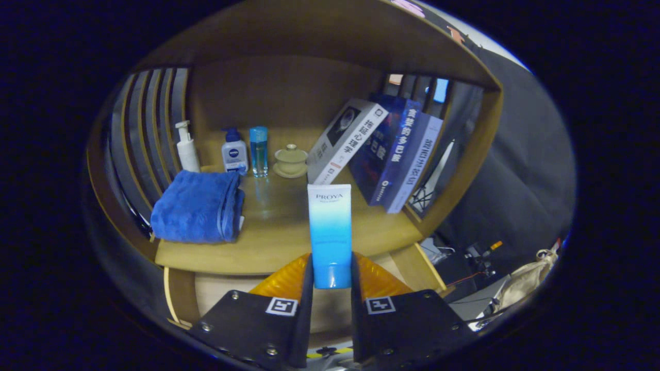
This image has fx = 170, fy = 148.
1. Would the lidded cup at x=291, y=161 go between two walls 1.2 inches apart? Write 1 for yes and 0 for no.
0
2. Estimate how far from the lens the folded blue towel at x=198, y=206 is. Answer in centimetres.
20.1 centimetres
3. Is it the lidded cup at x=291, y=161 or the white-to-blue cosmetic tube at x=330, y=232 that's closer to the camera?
the white-to-blue cosmetic tube
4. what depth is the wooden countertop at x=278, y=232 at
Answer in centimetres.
27.1 centimetres
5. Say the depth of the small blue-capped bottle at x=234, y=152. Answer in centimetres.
33.1 centimetres
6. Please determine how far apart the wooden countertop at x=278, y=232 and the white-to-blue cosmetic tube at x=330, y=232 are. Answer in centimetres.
17.0 centimetres
